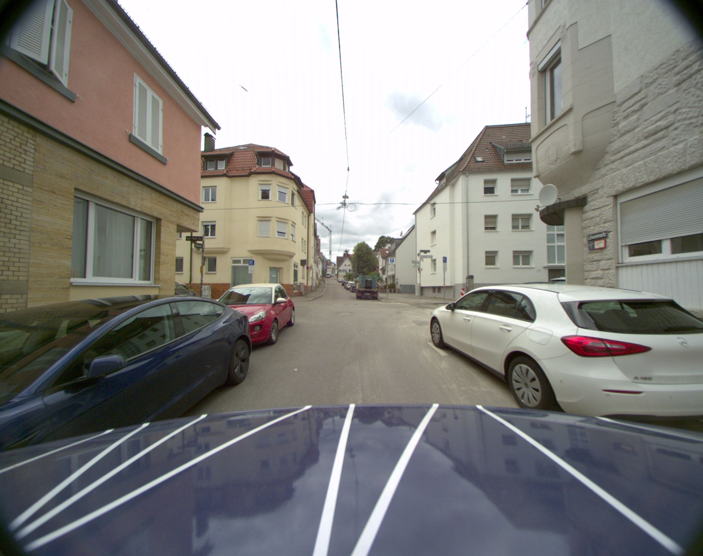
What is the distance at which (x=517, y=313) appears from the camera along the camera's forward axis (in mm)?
3222

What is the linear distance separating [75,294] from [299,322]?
6081mm

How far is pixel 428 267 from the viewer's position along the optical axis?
83.2 feet

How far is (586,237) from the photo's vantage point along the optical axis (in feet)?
19.9

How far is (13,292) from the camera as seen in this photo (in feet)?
13.6

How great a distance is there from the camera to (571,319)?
2.57 metres

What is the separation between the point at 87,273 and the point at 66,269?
1.99 ft

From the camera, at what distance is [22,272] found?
429 cm

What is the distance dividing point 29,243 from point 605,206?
11.5 m

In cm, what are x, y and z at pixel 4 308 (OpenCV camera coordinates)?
(-574, 46, 407)

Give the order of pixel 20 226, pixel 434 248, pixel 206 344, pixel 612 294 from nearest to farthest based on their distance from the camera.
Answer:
pixel 206 344, pixel 20 226, pixel 612 294, pixel 434 248

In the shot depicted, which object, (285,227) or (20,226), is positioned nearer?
(20,226)

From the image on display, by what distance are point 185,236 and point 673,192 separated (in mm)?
12647

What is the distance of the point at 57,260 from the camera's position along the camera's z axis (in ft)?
15.7

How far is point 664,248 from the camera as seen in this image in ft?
15.2

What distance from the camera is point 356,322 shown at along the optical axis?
10028mm

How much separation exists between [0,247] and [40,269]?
64cm

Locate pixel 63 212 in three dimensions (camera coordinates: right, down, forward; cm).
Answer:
(-570, -133, 485)

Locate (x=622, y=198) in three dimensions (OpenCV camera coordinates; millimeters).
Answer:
(5700, -1734, 5217)

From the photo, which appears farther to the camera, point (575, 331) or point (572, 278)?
point (572, 278)

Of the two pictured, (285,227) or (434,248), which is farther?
(434,248)

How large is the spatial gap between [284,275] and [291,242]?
2971 millimetres

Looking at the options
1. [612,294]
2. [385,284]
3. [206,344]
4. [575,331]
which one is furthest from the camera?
[385,284]
